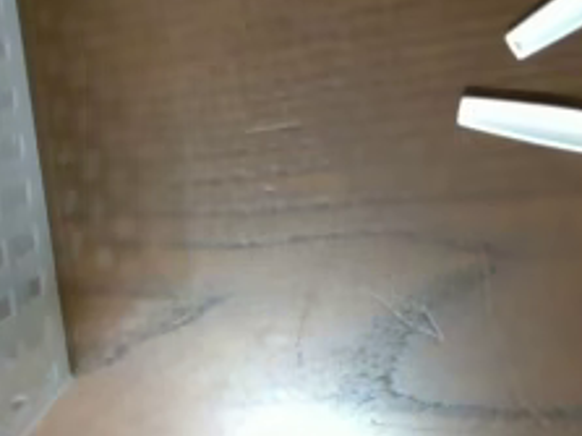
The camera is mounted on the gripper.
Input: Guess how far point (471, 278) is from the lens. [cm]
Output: around 24.7 centimeters
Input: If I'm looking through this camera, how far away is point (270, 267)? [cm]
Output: around 25.7 centimeters
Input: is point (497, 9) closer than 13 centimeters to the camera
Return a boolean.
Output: false
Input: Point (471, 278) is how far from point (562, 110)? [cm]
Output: around 5.5 centimeters
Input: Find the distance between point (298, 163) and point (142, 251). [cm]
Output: around 5.5 centimeters
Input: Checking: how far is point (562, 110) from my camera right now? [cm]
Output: around 23.0 centimeters
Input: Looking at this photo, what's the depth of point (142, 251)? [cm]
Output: around 26.3 centimeters
